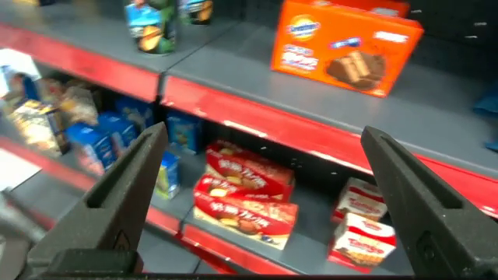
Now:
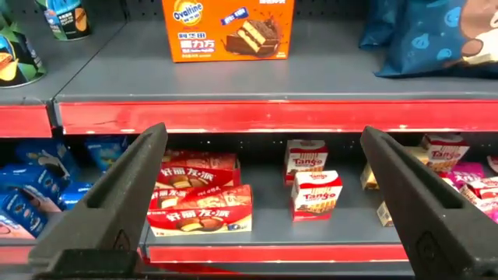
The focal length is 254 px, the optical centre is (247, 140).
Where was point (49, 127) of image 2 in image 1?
[154, 93]
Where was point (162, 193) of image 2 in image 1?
[215, 181]
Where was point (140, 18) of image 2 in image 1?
[253, 21]
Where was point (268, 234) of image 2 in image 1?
[297, 261]
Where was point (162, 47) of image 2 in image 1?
[265, 53]
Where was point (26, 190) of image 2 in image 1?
[113, 135]
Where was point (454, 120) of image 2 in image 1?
out of view
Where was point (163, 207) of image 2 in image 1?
[212, 194]
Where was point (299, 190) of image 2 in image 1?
[346, 231]
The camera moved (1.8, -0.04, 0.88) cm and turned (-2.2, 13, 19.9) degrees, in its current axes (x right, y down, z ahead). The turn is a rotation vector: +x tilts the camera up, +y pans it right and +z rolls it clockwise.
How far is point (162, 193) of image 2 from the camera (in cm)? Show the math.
Same point in image 1: (215, 181)
Lens distortion: small
Corrected for the turn = (215, 181) rotated by (2.2, -13, -19.9) degrees = (171, 192)
Shift in x = 171 - 162 = 9 px, too small to triangulate
Estimated depth ≈ 55.5 cm
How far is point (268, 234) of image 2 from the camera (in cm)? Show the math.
Same point in image 1: (297, 261)
Lens distortion: small
Corrected for the turn = (297, 261) rotated by (2.2, -13, -19.9) degrees = (274, 232)
Shift in x = 274 - 268 = 6 px, too small to triangulate
Estimated depth ≈ 61.1 cm
